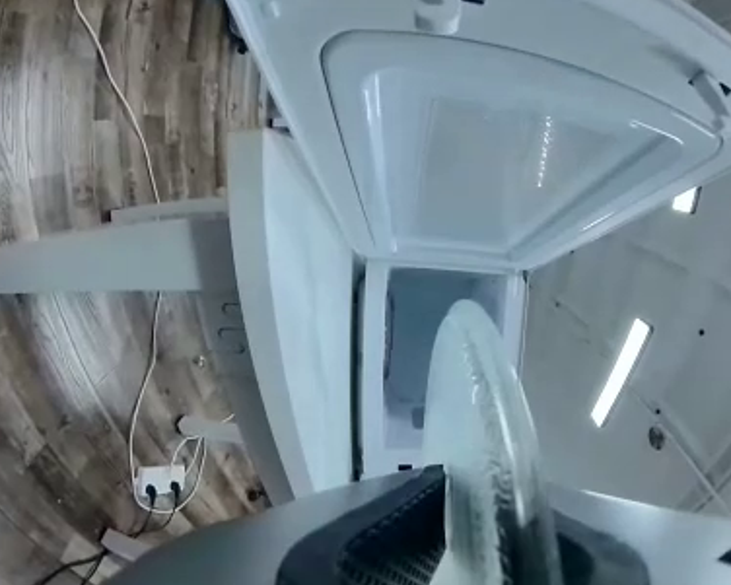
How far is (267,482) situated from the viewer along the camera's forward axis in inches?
10.35

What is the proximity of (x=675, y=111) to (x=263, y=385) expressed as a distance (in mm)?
263

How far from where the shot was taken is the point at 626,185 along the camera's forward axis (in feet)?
0.417

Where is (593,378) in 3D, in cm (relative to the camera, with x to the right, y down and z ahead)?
(285.7, 108.7, 287.5)

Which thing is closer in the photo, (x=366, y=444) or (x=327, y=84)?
(x=327, y=84)

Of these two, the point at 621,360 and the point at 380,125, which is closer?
the point at 380,125

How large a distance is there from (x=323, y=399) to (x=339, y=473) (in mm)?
128

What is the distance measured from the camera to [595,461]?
8.019 ft

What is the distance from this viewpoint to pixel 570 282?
154.98 inches

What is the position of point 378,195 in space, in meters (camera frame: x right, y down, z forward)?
(0.007, -0.072, 0.216)

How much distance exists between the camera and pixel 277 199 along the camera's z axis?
169 millimetres

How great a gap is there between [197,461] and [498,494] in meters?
1.294

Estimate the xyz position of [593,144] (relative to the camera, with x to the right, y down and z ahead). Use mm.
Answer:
(109, -80, 112)

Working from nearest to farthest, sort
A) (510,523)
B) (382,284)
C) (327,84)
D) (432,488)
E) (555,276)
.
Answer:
(510,523) < (432,488) < (327,84) < (382,284) < (555,276)

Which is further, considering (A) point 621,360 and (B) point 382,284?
(A) point 621,360

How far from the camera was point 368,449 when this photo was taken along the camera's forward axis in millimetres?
393

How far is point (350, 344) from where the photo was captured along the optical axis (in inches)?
16.50

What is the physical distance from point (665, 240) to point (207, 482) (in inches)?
165.41

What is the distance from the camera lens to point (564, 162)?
135mm

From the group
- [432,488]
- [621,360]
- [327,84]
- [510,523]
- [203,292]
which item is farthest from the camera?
[621,360]

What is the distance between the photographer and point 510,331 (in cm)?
36.4

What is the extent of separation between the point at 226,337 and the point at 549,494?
0.214 metres

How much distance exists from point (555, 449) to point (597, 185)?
434.0 centimetres
